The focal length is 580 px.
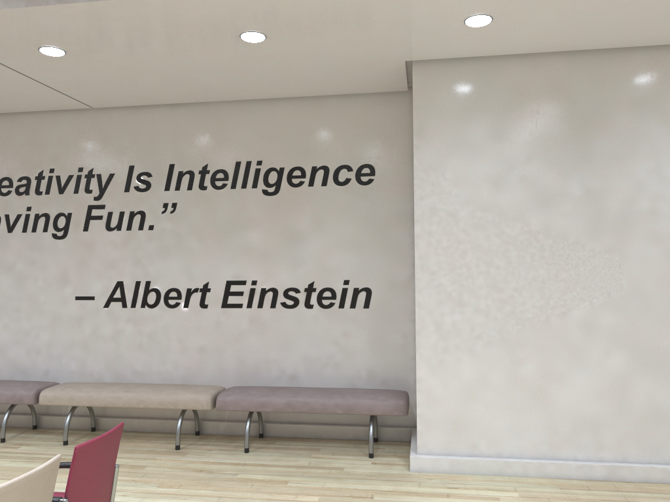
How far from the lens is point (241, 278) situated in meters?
6.11

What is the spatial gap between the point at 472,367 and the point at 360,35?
9.32 ft

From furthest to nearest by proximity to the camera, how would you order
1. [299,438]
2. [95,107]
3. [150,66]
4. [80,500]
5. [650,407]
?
[95,107]
[299,438]
[150,66]
[650,407]
[80,500]

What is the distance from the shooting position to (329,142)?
19.7 ft

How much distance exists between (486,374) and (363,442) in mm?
1564

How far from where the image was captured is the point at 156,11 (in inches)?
157

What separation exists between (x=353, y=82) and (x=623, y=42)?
231 cm

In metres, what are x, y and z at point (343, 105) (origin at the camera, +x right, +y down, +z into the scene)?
(0.09, -1.51, 5.99)

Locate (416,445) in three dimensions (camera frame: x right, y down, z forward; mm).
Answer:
(729, 1738, 5196)

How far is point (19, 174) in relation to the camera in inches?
257

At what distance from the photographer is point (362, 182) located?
19.5 ft

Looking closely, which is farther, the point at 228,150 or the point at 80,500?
the point at 228,150

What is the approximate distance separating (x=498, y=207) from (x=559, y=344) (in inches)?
48.7

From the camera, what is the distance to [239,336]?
6.09 meters

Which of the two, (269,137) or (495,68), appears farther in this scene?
(269,137)

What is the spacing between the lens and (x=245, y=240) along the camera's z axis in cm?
611

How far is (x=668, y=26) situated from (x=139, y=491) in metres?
5.34

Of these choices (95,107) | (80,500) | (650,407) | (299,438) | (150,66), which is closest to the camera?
(80,500)

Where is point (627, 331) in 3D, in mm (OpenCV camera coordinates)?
(2373, 652, 4712)

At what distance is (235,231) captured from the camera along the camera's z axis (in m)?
6.13

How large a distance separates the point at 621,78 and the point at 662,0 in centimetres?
93

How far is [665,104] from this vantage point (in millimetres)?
4715

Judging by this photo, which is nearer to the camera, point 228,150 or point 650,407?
point 650,407
